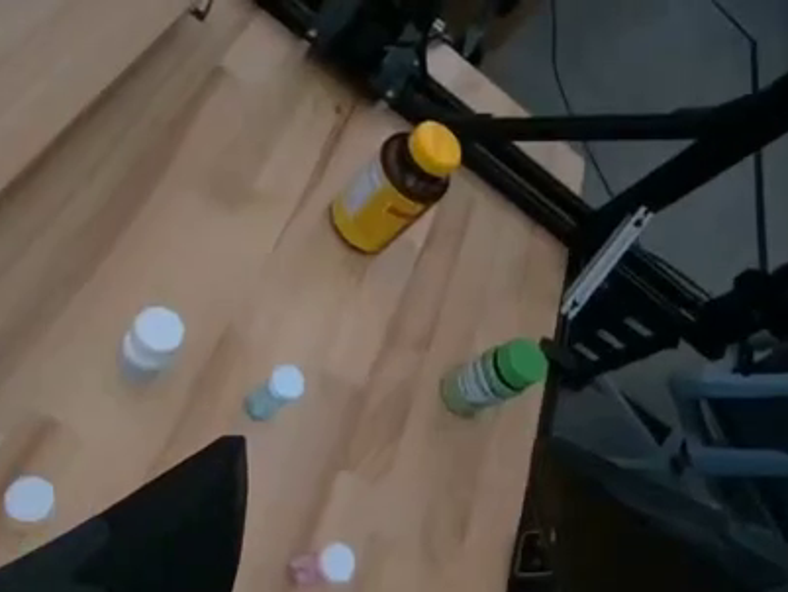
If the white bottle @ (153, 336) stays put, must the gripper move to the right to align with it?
no
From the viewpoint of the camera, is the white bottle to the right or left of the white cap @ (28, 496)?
right
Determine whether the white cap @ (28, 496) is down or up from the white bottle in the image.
down
